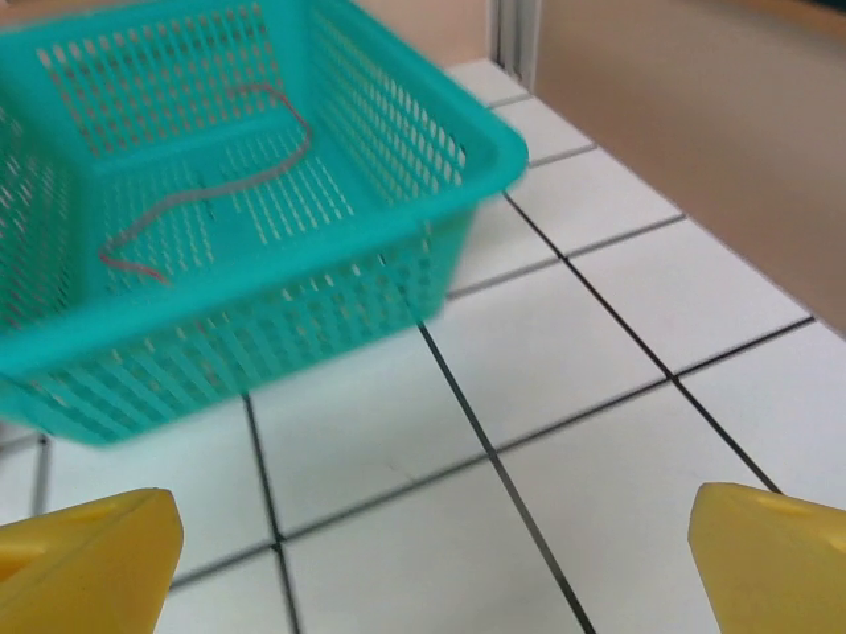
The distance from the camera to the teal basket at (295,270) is 17.9 cm.
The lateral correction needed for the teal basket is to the left.
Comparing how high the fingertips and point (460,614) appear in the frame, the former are higher.
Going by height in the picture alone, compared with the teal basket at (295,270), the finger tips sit lower.
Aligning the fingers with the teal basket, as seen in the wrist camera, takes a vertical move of 0.8 cm up.
